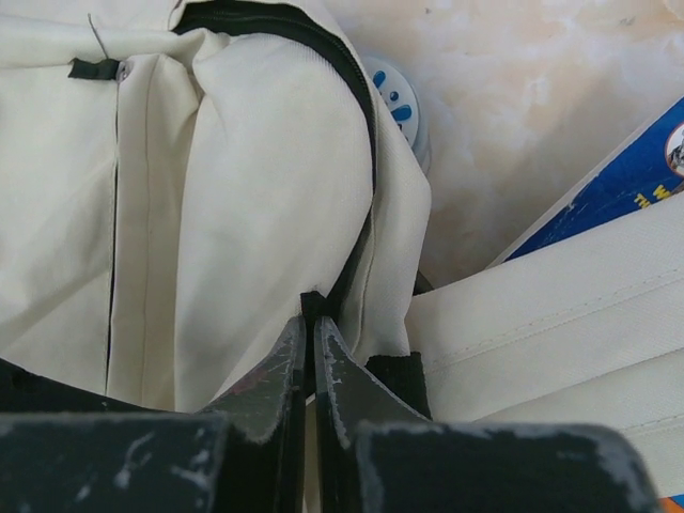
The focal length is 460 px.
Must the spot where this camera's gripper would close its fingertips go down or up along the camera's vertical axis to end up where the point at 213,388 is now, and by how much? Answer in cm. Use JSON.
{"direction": "down", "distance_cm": 3.4}

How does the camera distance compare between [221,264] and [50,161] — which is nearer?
[221,264]

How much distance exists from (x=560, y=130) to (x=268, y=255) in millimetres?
174

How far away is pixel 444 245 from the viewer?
264 millimetres

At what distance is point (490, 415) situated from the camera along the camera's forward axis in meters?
0.16

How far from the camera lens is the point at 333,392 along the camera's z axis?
0.278 feet

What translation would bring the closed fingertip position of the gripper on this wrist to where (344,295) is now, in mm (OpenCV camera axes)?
(10, -7, 23)

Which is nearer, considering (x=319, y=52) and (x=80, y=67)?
(x=319, y=52)

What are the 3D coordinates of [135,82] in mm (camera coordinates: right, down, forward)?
(-101, -84, 220)

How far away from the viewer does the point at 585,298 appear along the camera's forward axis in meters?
0.16

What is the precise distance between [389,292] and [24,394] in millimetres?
117

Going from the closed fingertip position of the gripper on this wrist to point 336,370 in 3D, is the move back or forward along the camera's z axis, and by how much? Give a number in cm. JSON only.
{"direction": "back", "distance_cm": 5.2}

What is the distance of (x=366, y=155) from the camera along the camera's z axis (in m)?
0.17

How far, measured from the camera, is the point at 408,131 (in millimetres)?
199

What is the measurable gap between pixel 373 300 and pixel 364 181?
0.04 metres

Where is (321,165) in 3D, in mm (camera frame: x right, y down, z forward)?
(-8, -34, 172)

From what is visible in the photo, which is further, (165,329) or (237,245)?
(165,329)

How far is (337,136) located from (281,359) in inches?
3.77

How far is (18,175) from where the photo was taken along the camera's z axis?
0.24m

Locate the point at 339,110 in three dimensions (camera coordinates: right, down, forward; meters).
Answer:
(-0.001, -0.054, 0.170)

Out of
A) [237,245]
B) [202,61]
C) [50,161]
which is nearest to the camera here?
[237,245]

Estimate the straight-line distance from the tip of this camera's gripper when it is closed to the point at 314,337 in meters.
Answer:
0.02

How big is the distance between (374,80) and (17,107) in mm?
200

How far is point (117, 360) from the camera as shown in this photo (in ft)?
0.71

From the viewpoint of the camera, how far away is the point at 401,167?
163mm

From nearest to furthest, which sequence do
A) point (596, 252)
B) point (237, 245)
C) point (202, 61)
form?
point (596, 252) < point (237, 245) < point (202, 61)

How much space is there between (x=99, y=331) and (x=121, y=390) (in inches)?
1.20
